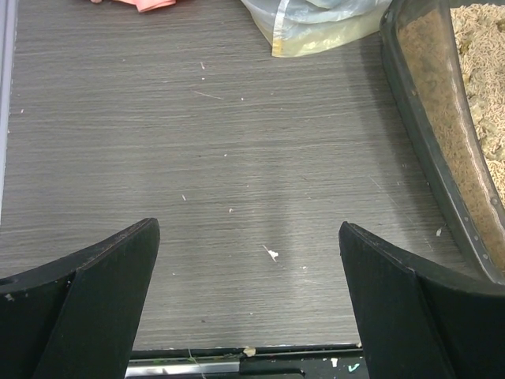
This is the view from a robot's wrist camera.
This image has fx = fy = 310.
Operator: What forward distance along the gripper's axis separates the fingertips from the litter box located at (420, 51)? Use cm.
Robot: The litter box located at (420, 51): 20.8 cm.
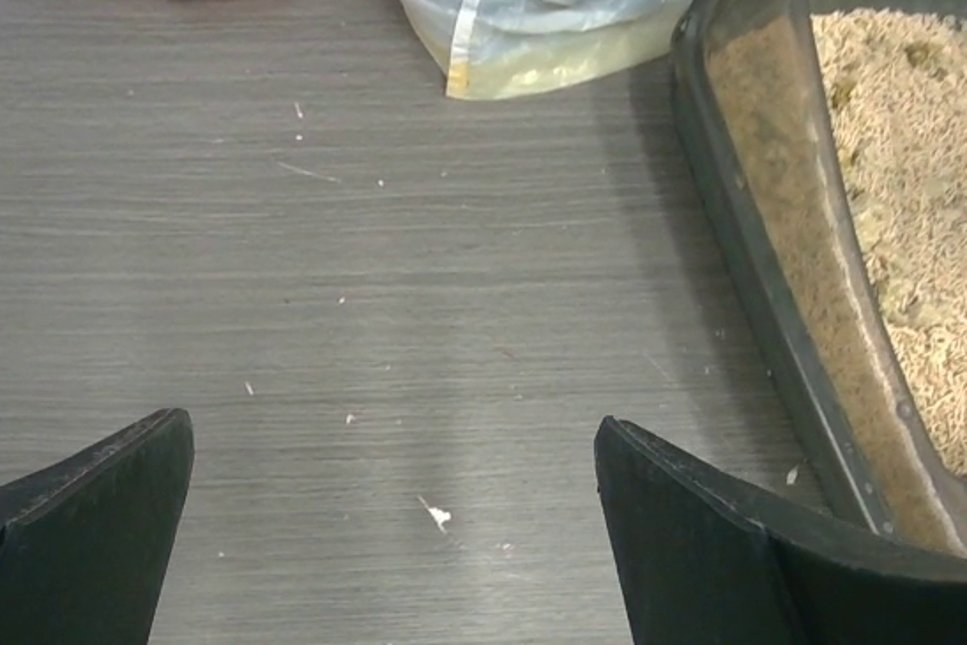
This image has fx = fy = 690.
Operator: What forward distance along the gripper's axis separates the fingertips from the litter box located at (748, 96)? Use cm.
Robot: The litter box located at (748, 96): 21.5 cm.
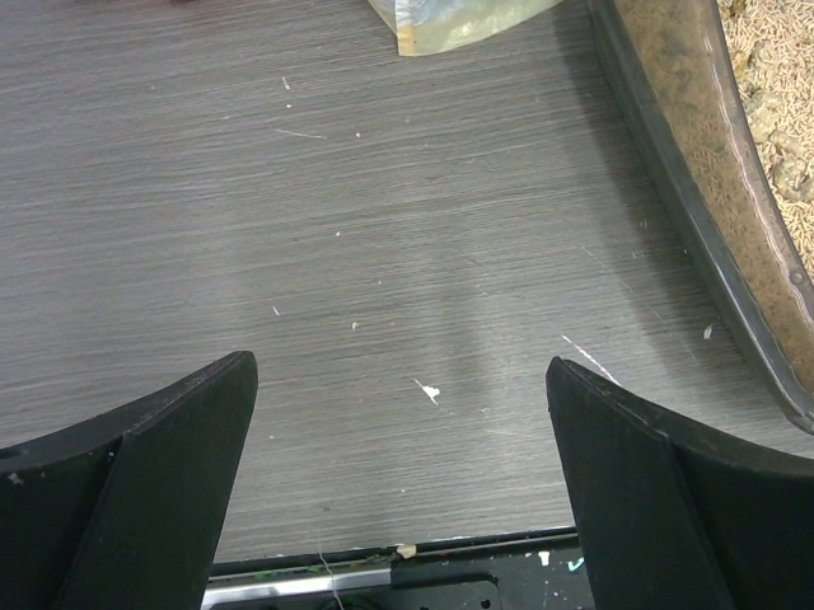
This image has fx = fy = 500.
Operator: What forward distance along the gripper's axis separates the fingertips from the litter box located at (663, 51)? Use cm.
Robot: The litter box located at (663, 51): 19.5 cm.
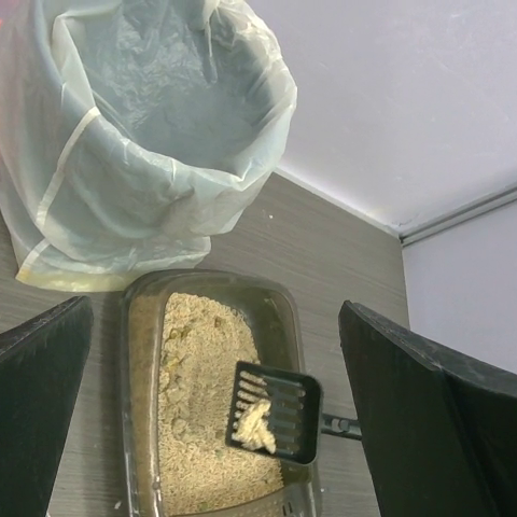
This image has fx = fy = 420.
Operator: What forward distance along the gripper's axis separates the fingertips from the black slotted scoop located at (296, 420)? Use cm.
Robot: The black slotted scoop located at (296, 420): 8.2 cm.
